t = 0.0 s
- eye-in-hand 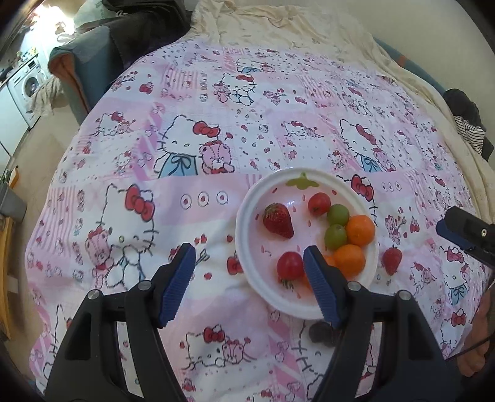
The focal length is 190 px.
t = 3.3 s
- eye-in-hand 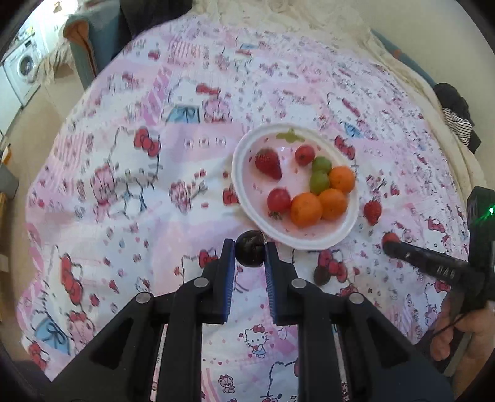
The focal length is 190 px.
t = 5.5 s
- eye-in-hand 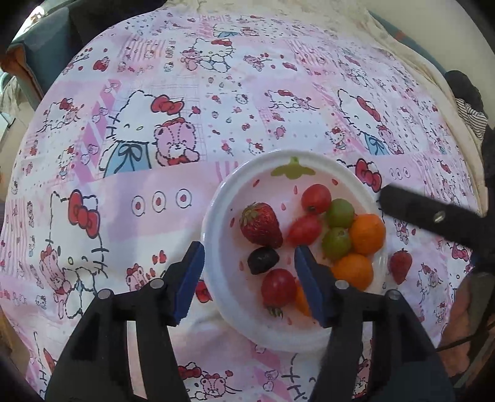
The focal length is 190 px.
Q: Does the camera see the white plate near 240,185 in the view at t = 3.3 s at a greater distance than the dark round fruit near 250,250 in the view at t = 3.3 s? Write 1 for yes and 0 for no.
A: 1
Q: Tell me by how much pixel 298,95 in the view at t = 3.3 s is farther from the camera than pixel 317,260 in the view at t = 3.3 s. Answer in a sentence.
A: Seen from the camera, pixel 298,95 in the view at t = 3.3 s lies further off than pixel 317,260 in the view at t = 3.3 s by about 12.5 centimetres.
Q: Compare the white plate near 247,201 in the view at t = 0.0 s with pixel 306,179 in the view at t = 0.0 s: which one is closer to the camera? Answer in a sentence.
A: Comparing the white plate near 247,201 in the view at t = 0.0 s and pixel 306,179 in the view at t = 0.0 s, the smaller distance from the camera belongs to the white plate near 247,201 in the view at t = 0.0 s.
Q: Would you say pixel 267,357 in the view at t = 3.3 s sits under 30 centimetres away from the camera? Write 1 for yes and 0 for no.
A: 1
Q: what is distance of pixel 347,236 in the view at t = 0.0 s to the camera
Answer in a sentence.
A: The depth of pixel 347,236 in the view at t = 0.0 s is 21.6 centimetres.
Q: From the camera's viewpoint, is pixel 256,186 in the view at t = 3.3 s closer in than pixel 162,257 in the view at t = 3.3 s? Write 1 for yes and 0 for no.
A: 0
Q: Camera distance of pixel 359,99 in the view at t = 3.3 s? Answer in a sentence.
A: The scene depth at pixel 359,99 in the view at t = 3.3 s is 40.2 centimetres.
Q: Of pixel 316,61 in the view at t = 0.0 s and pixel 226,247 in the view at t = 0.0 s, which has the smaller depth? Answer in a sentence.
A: Measured from the camera, the closer of pixel 316,61 in the view at t = 0.0 s and pixel 226,247 in the view at t = 0.0 s is pixel 226,247 in the view at t = 0.0 s.
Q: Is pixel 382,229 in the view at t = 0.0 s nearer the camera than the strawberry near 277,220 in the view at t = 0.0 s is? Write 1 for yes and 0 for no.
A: 0
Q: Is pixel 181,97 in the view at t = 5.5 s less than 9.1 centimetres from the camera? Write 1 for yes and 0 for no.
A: 0
